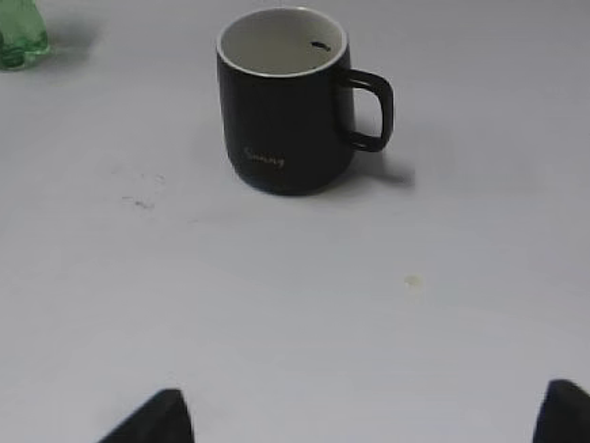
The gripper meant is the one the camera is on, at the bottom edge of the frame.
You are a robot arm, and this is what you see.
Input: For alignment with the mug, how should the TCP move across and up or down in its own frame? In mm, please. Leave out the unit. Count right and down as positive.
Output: (-40, -30)
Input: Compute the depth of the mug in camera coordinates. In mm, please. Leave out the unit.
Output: 379
